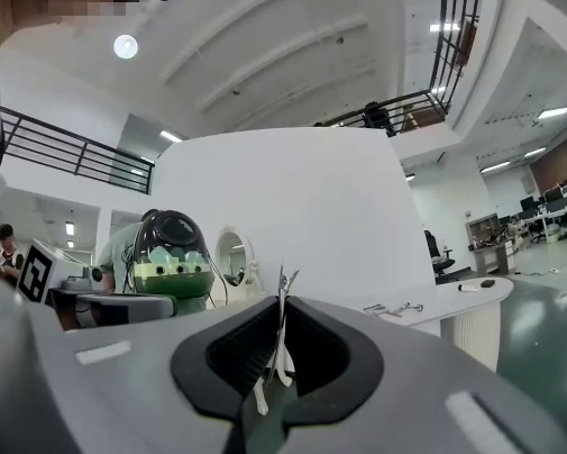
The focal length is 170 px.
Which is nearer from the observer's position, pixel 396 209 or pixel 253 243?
pixel 396 209

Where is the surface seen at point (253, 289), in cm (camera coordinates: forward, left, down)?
(147.8, 27.3, 56.4)

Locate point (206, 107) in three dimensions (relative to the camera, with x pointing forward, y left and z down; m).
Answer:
(4.622, 2.594, -3.952)

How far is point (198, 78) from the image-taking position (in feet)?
12.092

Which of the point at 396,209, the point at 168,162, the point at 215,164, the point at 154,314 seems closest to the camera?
the point at 154,314

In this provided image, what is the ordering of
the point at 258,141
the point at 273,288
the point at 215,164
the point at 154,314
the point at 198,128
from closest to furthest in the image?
the point at 154,314
the point at 273,288
the point at 258,141
the point at 215,164
the point at 198,128

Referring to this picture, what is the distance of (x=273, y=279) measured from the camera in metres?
1.531

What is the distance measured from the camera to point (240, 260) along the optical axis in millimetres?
1772

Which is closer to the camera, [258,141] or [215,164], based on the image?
[258,141]

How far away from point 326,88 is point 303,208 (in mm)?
5415

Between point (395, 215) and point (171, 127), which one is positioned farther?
point (171, 127)

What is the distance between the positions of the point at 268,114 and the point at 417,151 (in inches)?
193.87

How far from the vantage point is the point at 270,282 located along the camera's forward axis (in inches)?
60.77

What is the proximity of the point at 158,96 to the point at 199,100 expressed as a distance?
4.330 feet

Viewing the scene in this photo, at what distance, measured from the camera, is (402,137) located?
238.6 cm

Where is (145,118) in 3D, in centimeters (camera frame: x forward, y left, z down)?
(351.8, 396.3, -304.9)

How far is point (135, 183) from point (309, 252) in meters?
4.141

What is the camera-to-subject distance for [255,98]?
468.8 cm

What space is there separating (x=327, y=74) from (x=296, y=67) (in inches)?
38.63

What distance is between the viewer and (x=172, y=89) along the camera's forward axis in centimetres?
375.8

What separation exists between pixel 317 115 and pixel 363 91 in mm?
1875

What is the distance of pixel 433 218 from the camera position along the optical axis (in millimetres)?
3089

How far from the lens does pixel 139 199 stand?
2989 millimetres
